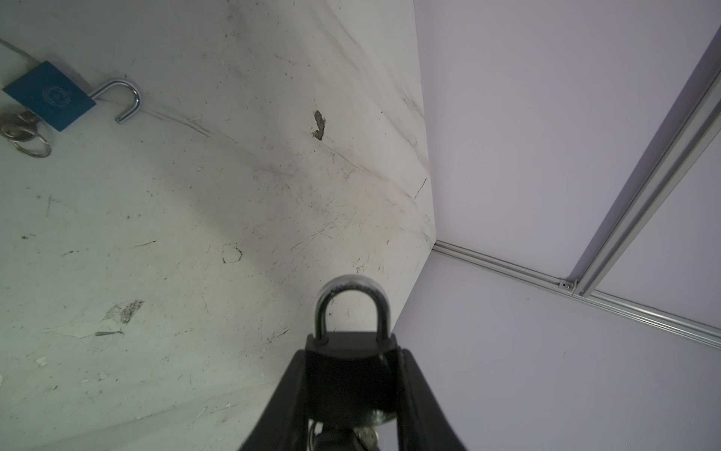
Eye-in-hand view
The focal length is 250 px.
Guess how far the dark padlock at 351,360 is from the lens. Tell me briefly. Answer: Looking through the camera, the dark padlock at 351,360 is about 8.3 centimetres away.
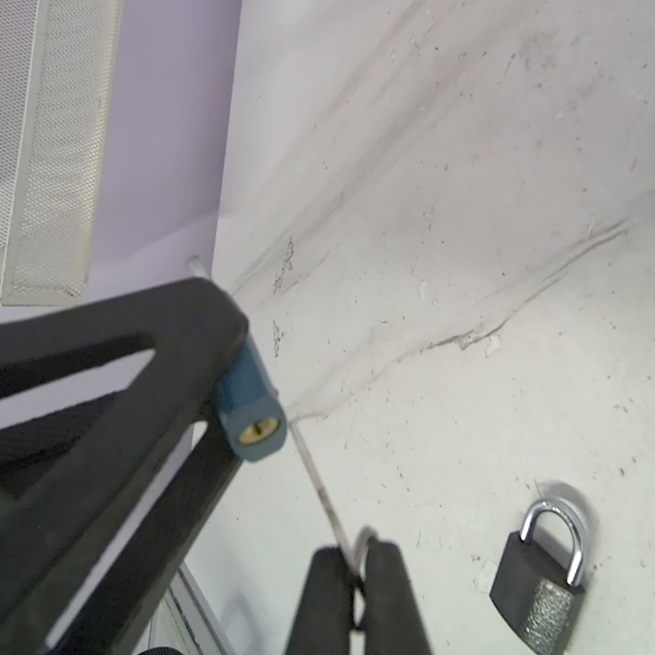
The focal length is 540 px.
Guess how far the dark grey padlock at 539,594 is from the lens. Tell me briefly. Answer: Looking through the camera, the dark grey padlock at 539,594 is about 20.0 centimetres away.
